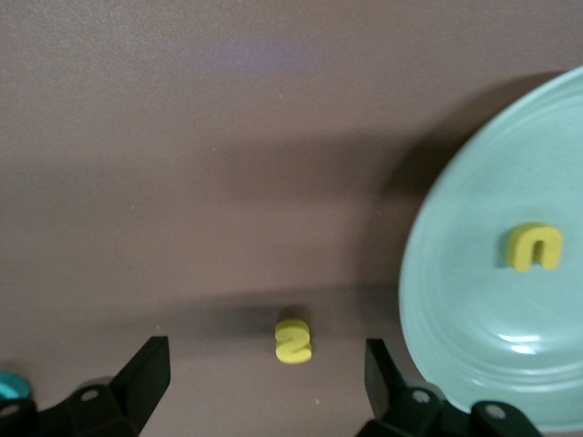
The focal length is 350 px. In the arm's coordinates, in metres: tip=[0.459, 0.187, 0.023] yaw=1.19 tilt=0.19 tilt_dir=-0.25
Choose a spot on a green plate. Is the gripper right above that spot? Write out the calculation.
Green plate: pixel (474, 309)
Where the gripper would land: (272, 309)
Error right in the picture ≈ 0.111 m
Error up in the picture ≈ -0.001 m
Picture right, in the arm's axes = (cos(yaw), sin(yaw)) = (cos(1.19), sin(1.19)) = (0.372, 0.928)
Picture up, in the arm's axes = (-sin(yaw), cos(yaw)) = (-0.928, 0.372)
Move = error right × picture right + error up × picture up = 0.111 × (0.372, 0.928) + (-0.001) × (-0.928, 0.372) = (0.042, 0.103) m
Goal = tip + move = (0.459, 0.187) + (0.042, 0.103) = (0.501, 0.290) m
Length of the move = √(0.042² + 0.103²) = 0.111 m
Lined up (within 0.02 m)? 0.111 ≥ 0.02, so no
